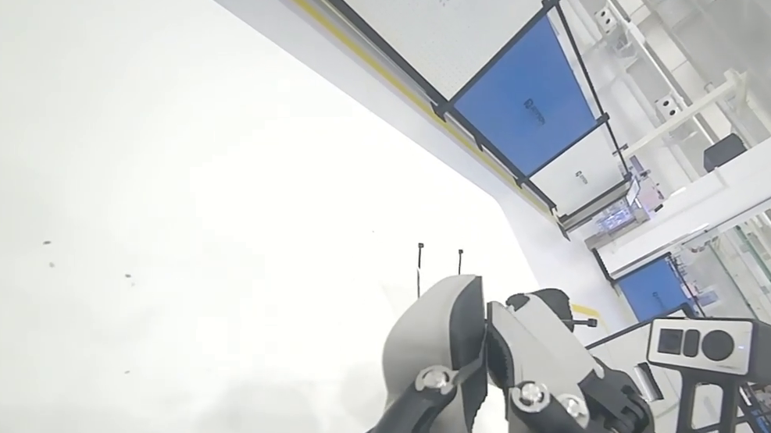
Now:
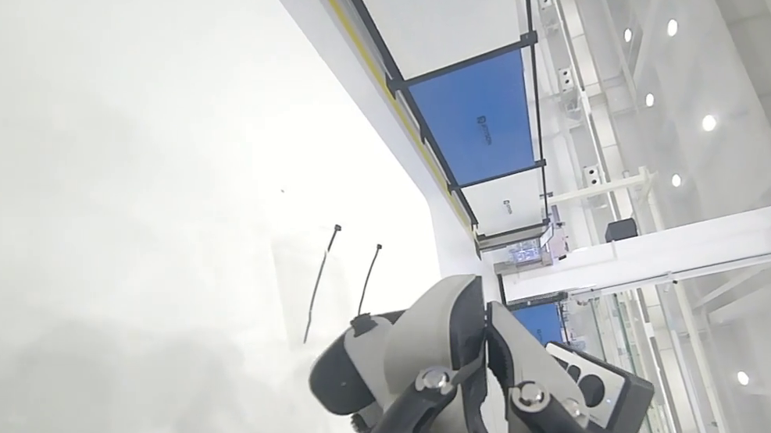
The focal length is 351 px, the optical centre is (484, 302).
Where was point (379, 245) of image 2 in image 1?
[460, 250]
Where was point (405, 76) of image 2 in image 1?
[448, 97]
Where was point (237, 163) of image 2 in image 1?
[333, 219]
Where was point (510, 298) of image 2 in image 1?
[612, 269]
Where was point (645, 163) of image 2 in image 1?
[731, 65]
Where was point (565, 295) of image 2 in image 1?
[673, 247]
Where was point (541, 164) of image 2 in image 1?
[604, 119]
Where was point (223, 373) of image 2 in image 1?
[368, 384]
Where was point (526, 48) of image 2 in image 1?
[551, 11]
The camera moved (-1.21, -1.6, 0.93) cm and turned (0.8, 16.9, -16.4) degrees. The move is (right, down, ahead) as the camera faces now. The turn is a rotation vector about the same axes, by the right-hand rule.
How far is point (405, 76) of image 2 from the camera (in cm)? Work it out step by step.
Match in image 1: (448, 97)
Lens distortion: small
Without the rotation = (448, 97) rotated by (-0.8, -16.9, 16.4) degrees = (403, 76)
Disparity in x = 403 − 405 = -2 px, too small to triangulate
Depth by eye ≈ 209.8 cm
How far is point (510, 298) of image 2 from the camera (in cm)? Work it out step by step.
Match in image 1: (612, 269)
Lens distortion: small
Without the rotation = (612, 269) rotated by (-0.8, -16.9, 16.4) degrees = (508, 297)
Disparity in x = 508 − 510 = -2 px, too small to triangulate
Depth by eye ≈ 416.7 cm
